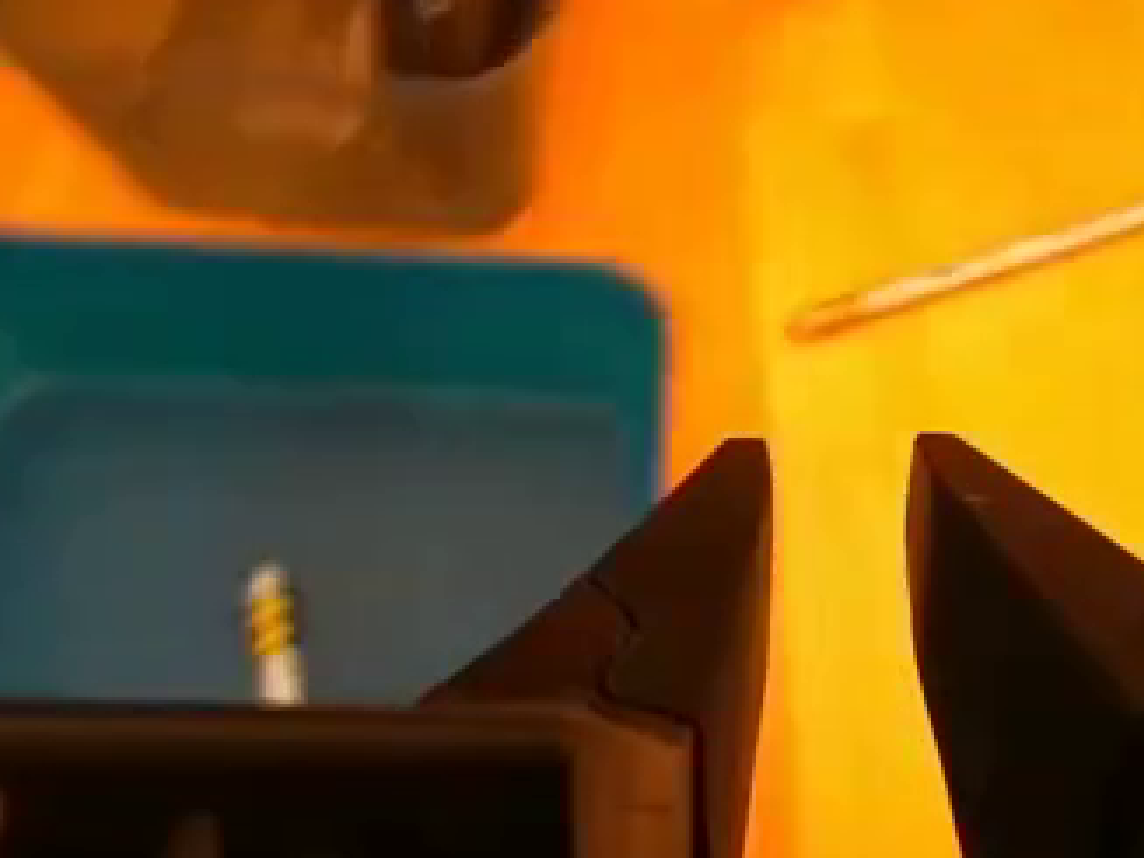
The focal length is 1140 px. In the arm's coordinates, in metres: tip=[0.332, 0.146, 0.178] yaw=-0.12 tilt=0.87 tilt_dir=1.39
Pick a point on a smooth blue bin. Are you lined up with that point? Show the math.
Smooth blue bin: at (64, 421)
Going straight down, the gripper lands at: (735, 753)
Error right in the image ≈ -0.174 m
Error up in the image ≈ 0.078 m
Image right, in the arm's axes = (cos(yaw), sin(yaw)) = (cos(-0.12), sin(-0.12)) = (0.993, -0.120)
Image up, in the arm's axes = (-sin(yaw), cos(yaw)) = (0.120, 0.993)
Move = error right · image right + error up · image up = -0.174 · (0.993, -0.120) + 0.078 · (0.120, 0.993) = (-0.163, 0.098) m
New position = tip + move = (0.332, 0.146) + (-0.163, 0.098) = (0.169, 0.244) m
Length of the move = √((-0.163)² + 0.098²) = 0.190 m
Lined up (within 0.02 m)? 0.190 ≥ 0.02, so no
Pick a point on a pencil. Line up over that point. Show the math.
Pencil: at (932, 281)
Going straight down, the gripper lands at: (735, 753)
Error right in the image ≈ 0.059 m
Error up in the image ≈ 0.131 m
Image right, in the arm's axes = (cos(yaw), sin(yaw)) = (cos(-0.12), sin(-0.12)) = (0.993, -0.120)
Image up, in the arm's axes = (-sin(yaw), cos(yaw)) = (0.120, 0.993)
Move = error right · image right + error up · image up = 0.059 · (0.993, -0.120) + 0.131 · (0.120, 0.993) = (0.074, 0.123) m
New position = tip + move = (0.332, 0.146) + (0.074, 0.123) = (0.406, 0.269) m
Length of the move = √(0.074² + 0.123²) = 0.144 m
Lined up to begin with (within 0.02 m)? 0.144 ≥ 0.02, so no
